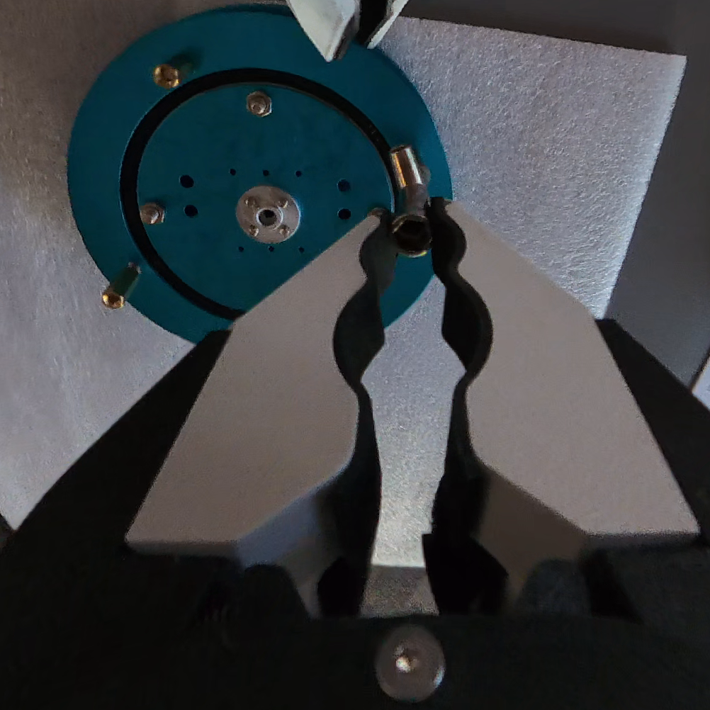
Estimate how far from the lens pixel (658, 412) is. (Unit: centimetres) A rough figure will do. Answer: It's roughly 8 cm from the lens.
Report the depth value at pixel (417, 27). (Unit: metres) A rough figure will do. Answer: The camera is 0.17 m from pixel (417, 27).
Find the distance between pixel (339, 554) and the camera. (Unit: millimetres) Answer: I'd say 83 mm.
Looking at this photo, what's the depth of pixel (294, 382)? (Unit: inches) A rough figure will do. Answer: 3 in.
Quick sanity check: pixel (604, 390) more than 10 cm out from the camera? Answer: nope
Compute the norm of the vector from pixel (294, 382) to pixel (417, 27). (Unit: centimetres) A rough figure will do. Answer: About 14 cm, straight-line.
